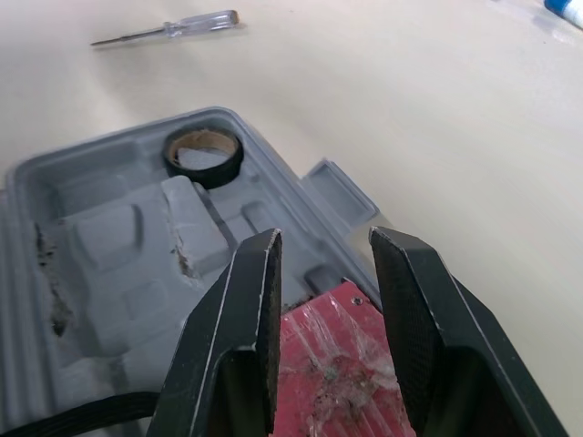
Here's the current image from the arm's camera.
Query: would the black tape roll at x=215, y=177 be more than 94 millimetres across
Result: no
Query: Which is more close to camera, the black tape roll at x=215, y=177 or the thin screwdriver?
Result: the black tape roll
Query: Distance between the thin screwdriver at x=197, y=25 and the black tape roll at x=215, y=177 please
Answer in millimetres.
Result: 199 millimetres
